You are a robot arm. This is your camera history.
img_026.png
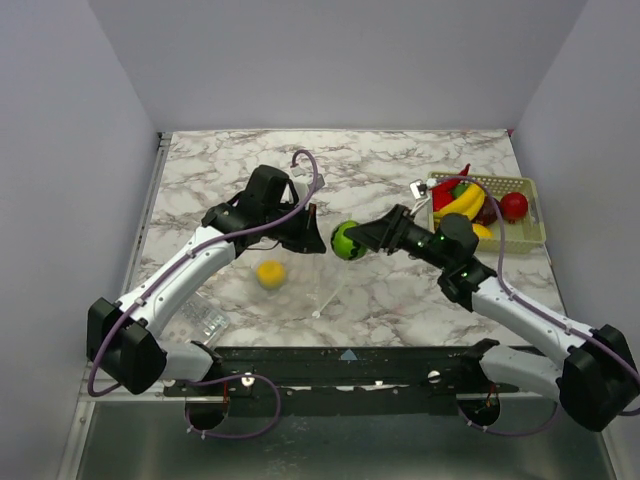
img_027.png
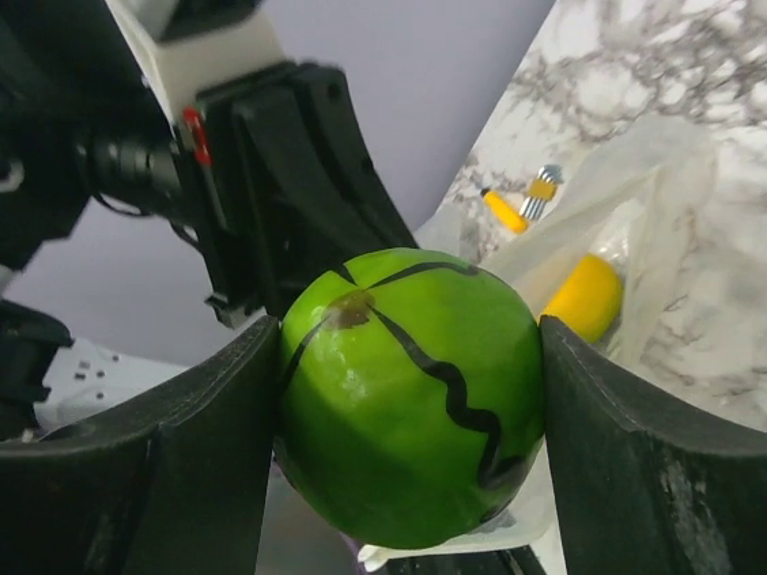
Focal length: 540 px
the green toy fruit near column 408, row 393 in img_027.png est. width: 6 cm
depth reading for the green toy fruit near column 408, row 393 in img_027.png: 11 cm
